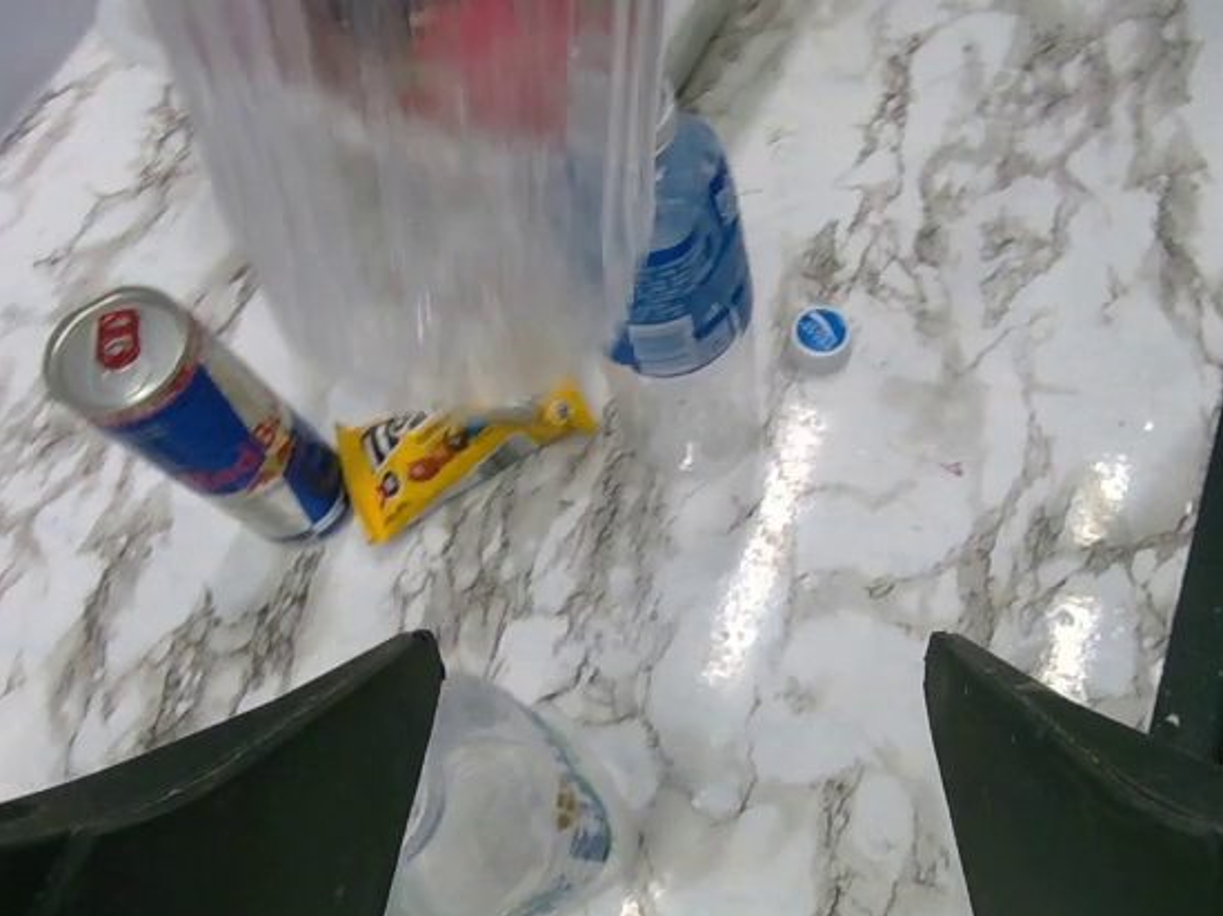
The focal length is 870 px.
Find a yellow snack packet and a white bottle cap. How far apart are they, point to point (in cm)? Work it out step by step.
Yellow snack packet: pixel (405, 461), depth ≈ 39.5 cm
White bottle cap: pixel (821, 343), depth ≈ 41.8 cm
Difference in the image plane ≈ 20.0 cm
Depth difference = 41.8 - 39.5 = 2.3 cm
Straight-line distance = sqrt(difference in the image plane^2 + depth difference^2) = sqrt(20.0^2 + 2.3^2) = 20.1 cm
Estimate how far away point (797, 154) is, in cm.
47.7
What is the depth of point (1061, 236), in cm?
44.8
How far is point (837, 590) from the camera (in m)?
0.390
